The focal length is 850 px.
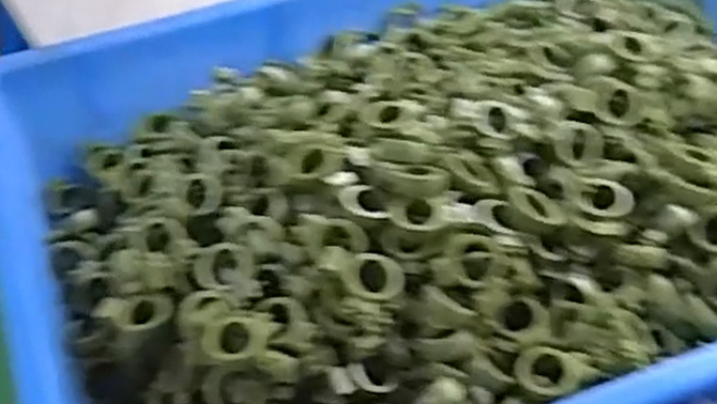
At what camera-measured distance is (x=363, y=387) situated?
1.370 ft

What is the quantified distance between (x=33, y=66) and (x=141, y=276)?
19.0cm

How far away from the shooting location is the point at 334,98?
0.545 meters

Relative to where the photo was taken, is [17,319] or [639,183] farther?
[639,183]

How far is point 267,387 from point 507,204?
0.157 m

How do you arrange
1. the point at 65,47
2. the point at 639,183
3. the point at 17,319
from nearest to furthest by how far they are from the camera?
the point at 17,319 → the point at 639,183 → the point at 65,47

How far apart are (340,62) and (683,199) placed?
0.742 ft

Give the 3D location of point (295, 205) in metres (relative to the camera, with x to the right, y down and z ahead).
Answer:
(-0.035, 0.003, 0.466)

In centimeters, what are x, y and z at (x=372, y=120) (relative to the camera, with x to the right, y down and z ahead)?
(0.8, -4.7, 50.2)

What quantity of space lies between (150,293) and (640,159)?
28.4cm

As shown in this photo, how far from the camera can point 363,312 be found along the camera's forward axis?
0.411 m

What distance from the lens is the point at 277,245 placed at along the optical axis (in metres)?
0.437

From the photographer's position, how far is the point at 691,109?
20.33 inches

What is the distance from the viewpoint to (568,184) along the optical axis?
1.539ft

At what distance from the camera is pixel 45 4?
27.85 inches

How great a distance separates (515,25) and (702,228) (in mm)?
238

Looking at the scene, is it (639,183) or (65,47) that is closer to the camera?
(639,183)

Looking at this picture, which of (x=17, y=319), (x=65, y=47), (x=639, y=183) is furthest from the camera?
(x=65, y=47)

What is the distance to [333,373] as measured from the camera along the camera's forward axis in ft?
1.352

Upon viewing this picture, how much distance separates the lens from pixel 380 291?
41.1cm

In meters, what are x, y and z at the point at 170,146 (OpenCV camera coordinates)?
(-0.123, -0.035, 0.552)
